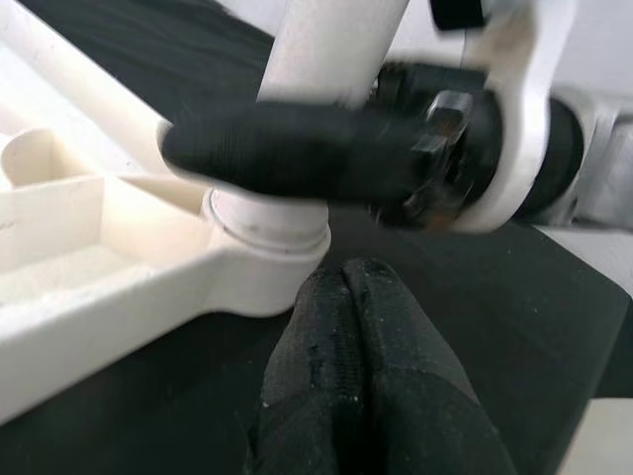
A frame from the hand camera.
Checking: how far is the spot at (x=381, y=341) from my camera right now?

6.4 cm

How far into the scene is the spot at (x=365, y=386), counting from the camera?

6.0 cm

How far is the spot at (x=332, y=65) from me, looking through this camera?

13.3 cm

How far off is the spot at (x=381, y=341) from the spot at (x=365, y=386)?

0.7 cm

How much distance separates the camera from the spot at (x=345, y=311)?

7.3 cm

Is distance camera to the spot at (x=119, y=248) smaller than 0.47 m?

Yes

